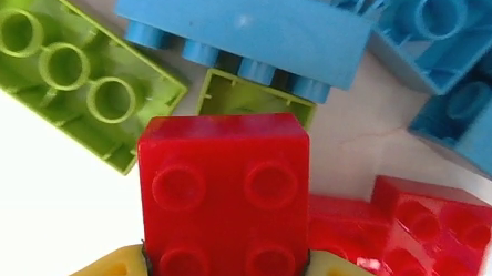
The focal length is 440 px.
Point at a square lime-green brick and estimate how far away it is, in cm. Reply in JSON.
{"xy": [10, 29], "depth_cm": 12.3}
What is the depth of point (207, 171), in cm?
7.7
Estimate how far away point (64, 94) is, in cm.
13.1
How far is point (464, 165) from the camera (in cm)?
13.4
